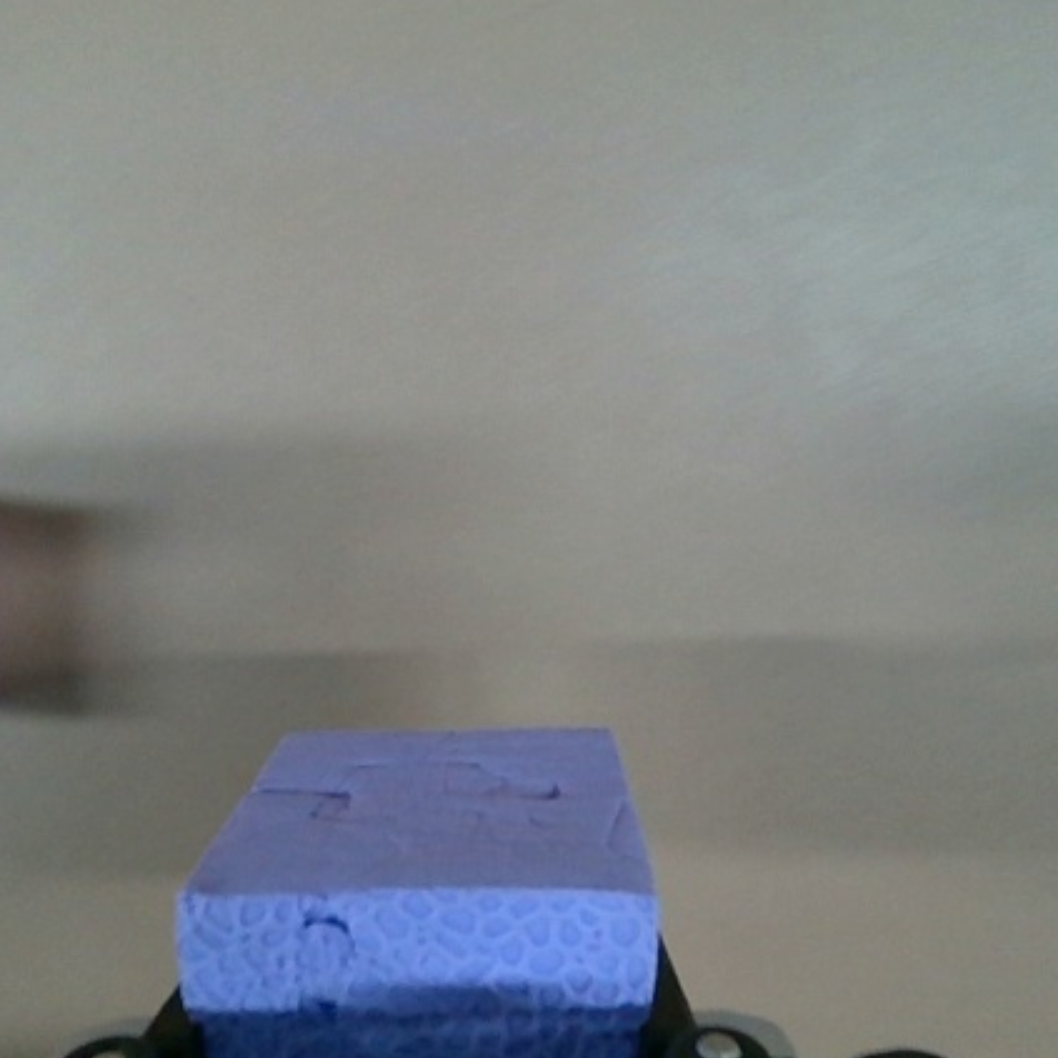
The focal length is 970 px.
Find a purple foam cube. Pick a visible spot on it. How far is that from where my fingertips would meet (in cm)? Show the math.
Where the fingertips would meet: pixel (440, 951), depth: about 16.4 cm
Purple foam cube: pixel (416, 926), depth: about 11.8 cm
Forward = object depth - fingertip depth = 11.8 - 16.4 = -4.6 cm
Right of the fingertips: about 0.0 cm
Down from the fingertips: about -2.0 cm
Distance = sqrt(forward^2 + right^2 + down^2) = sqrt((-4.6)^2 + 0.0^2 + (-2.0)^2) = 5.0 cm
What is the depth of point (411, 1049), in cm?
12.2
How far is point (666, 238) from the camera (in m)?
0.251
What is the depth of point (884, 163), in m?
0.245
